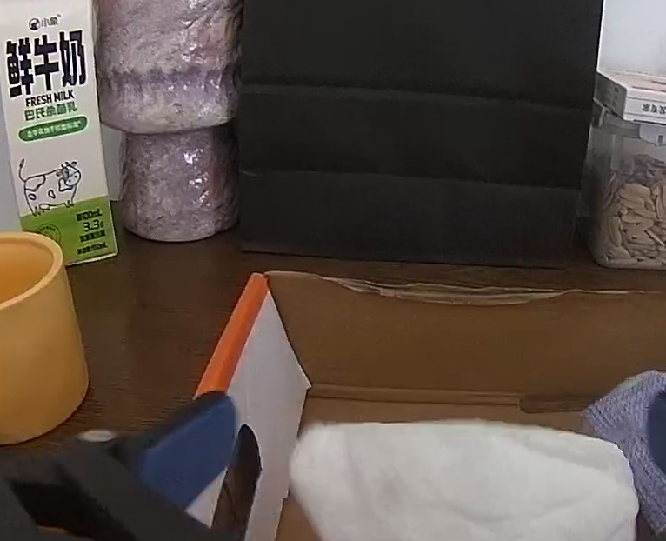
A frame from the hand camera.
**Question:** distance camera the spot at (596, 103)
Report lengths in cm. Answer in JSON.
**Answer:** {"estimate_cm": 43.6}

**Question:** What depth would a depth sensor at the camera report for the spot at (263, 185)? Report lengths in cm. Answer in JSON.
**Answer:** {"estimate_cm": 48.0}

**Question:** please estimate depth for the spot at (519, 397)
Report lengths in cm. Answer in JSON.
**Answer:** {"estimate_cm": 32.0}

**Question:** From where this photo was taken, how far away is the spot at (497, 487)? Report lengths in cm. Answer in JSON.
**Answer:** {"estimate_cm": 18.4}

